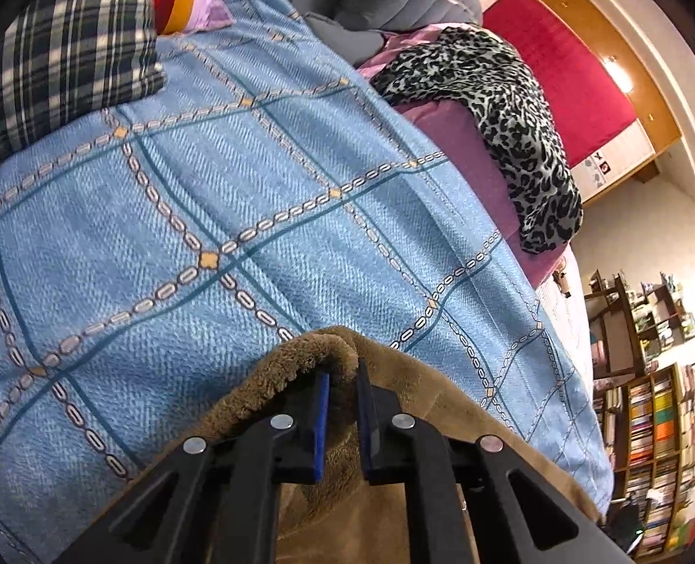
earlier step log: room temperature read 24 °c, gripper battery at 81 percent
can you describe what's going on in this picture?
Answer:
a black two-jaw gripper is holding onto a fuzzy brown cloth over a bed with a blue, denim-look cover. a plaid cushion and a black and white leopard print cloth are also on the bed. shelves full of books stand against the far side of the room.
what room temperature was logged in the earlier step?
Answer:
the room temperature was logged as 24 °c.
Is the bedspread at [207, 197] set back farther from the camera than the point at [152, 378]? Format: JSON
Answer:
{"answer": true}
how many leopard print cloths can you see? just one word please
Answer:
one
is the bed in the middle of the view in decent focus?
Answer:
yes, fairly sharp
